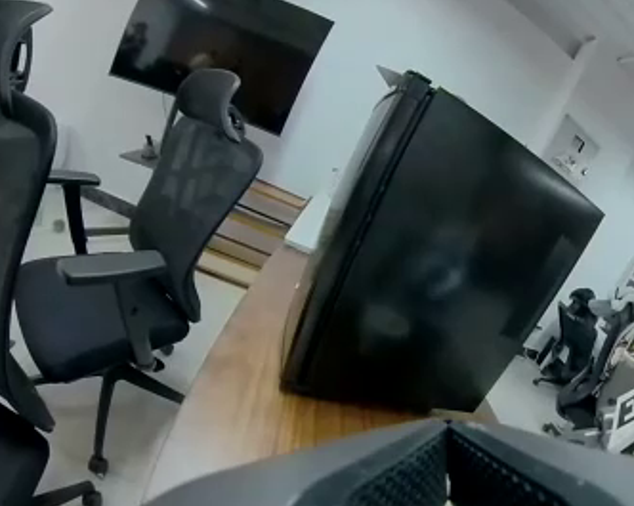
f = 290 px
Input: What's the as-the-crow-flies distance from pixel <321, 281> to pixel <522, 266>? Measure in cm. Answer in JSON.
Output: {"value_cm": 29}
Input: What's the as-the-crow-flies distance from pixel <464, 165> to pixel <277, 222>? Measure in cm. Answer in JSON.
Output: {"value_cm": 185}
Input: What's the as-the-crow-flies distance from pixel <331, 270> to pixel <201, 291>? Measure in cm. Answer in JSON.
Output: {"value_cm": 174}
Input: Is the camera closer to pixel <331, 270> than to pixel <464, 165>? Answer in JSON.
Output: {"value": false}
Input: Please tell me whether pixel <545, 375> or pixel <522, 266> is farther from the camera. Answer in JSON.
Output: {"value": "pixel <545, 375>"}
Input: Camera-to-pixel <321, 281> range? Measure in cm. Answer in JSON.
Output: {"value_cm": 39}
